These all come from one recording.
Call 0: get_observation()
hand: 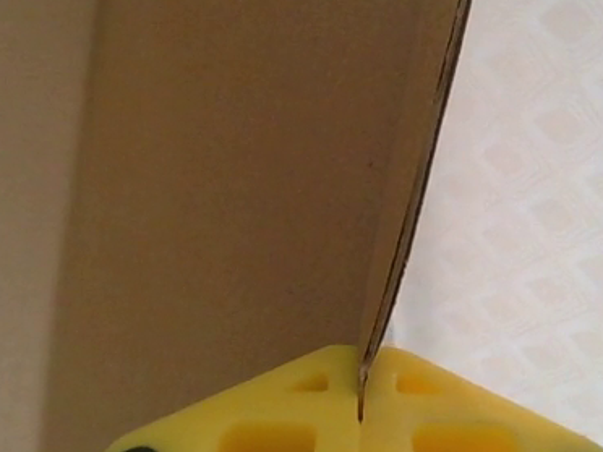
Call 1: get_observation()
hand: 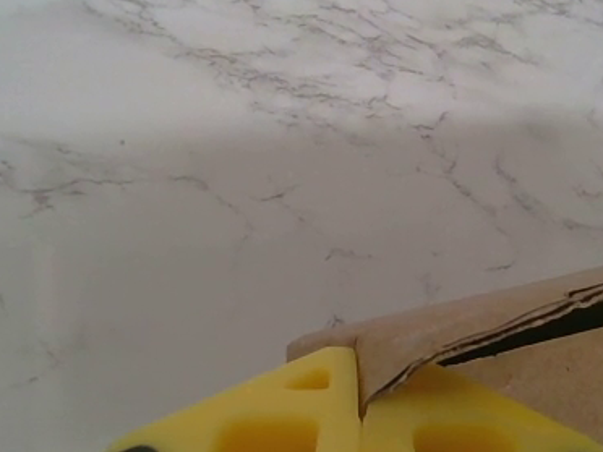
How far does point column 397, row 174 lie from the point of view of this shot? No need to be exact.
14 inches
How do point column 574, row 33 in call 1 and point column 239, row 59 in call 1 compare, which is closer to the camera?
point column 239, row 59 in call 1
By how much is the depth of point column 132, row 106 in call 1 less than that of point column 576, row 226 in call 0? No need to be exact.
3 inches
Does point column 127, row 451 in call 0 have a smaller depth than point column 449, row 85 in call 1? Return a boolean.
true
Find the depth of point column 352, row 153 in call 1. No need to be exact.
14 inches
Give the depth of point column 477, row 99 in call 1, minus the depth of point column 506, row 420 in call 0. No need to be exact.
13 inches
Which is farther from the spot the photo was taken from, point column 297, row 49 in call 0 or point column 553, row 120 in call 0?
point column 553, row 120 in call 0
